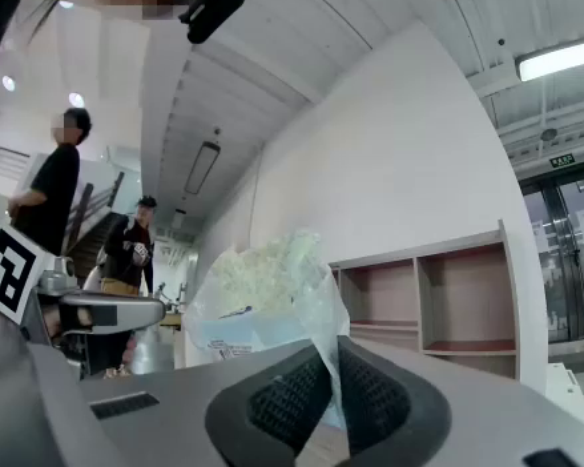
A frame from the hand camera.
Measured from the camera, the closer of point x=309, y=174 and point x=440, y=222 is point x=440, y=222.
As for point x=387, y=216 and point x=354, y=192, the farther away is point x=354, y=192.
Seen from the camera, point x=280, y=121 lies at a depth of 2.16 m.
